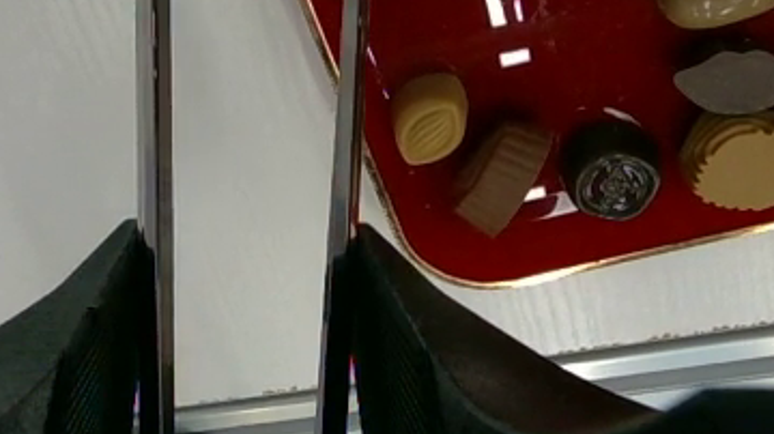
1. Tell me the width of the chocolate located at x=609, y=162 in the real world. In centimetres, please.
It measures about 2.6 cm.
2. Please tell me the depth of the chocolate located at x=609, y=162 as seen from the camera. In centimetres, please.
Around 23.8 cm.
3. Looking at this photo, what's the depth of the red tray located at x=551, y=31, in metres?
That's 0.235 m.
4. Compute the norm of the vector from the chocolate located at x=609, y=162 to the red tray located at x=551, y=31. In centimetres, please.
Straight line: 4.1 cm.
